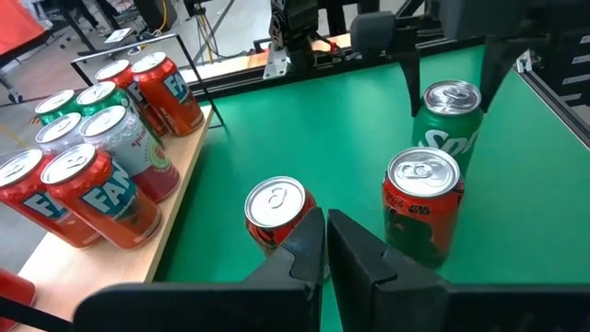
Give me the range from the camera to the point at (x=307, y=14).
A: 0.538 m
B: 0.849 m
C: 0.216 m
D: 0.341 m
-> A
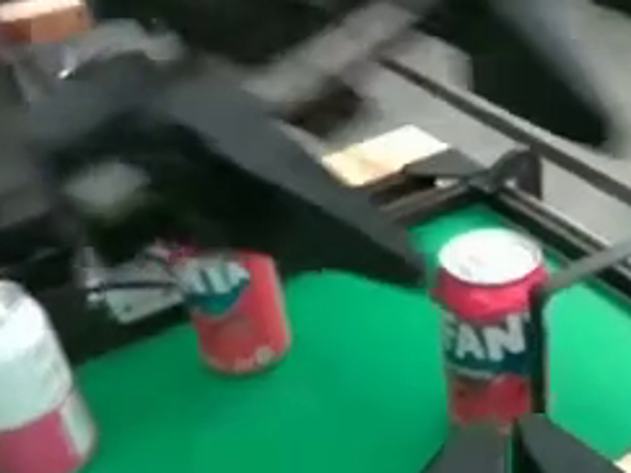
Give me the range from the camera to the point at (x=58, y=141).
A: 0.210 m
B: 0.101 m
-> A
